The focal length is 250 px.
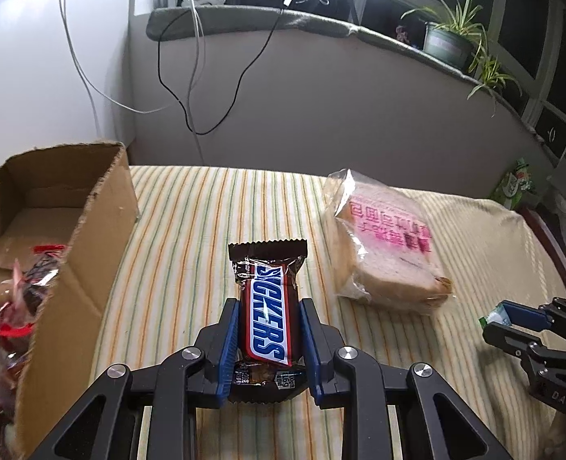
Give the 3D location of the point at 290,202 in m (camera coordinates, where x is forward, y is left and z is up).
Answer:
(0.220, -0.007, 0.024)

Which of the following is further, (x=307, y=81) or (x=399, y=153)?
(x=399, y=153)

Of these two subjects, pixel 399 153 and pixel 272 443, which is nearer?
pixel 272 443

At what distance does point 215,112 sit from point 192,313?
0.49m

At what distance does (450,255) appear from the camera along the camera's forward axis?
0.21 meters

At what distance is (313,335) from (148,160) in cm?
63.6

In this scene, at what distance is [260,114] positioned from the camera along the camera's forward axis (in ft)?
1.70

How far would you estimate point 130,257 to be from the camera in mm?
154

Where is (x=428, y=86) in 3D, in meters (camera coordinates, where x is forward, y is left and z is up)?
(0.463, -0.356, 0.349)

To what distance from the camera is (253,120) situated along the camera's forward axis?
1.728ft

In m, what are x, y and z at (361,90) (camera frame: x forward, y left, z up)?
(0.483, -0.178, 0.312)

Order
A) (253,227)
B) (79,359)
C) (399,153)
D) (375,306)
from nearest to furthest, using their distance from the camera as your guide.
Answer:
(79,359)
(375,306)
(253,227)
(399,153)

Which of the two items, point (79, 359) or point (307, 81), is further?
point (307, 81)

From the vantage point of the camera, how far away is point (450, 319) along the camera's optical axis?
0.531 ft

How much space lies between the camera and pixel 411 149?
59.0cm

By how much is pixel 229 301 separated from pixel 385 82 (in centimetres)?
57.4

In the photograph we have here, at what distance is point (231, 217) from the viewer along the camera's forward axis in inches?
7.73

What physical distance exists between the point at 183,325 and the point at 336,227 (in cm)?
11.9

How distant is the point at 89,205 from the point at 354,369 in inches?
5.28

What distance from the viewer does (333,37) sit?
39.8cm

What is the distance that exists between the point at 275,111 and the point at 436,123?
1.383 ft

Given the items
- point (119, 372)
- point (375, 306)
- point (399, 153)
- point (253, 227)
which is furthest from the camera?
point (399, 153)

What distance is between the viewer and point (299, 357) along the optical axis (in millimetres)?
93
